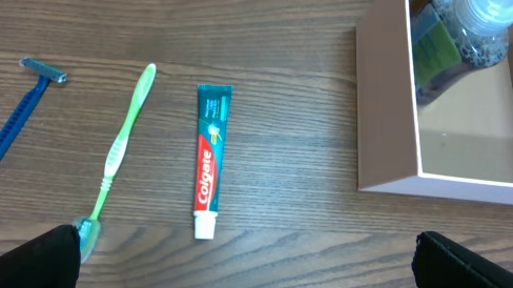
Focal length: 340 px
(1) Which is horizontally closer to the right edge of the image, the toothpaste tube near <213, 94> or the green toothbrush near <87, 225>?
A: the green toothbrush B: the toothpaste tube
Solution: B
(2) On a mirror-reversed display of this view, which side of the toothpaste tube near <213, 94> would the blue razor near <50, 75> show up on, right or left?
A: left B: right
Solution: B
(3) Would shoving the blue razor near <50, 75> rightward bring it closer to the middle of the picture?
A: no B: yes
Solution: B
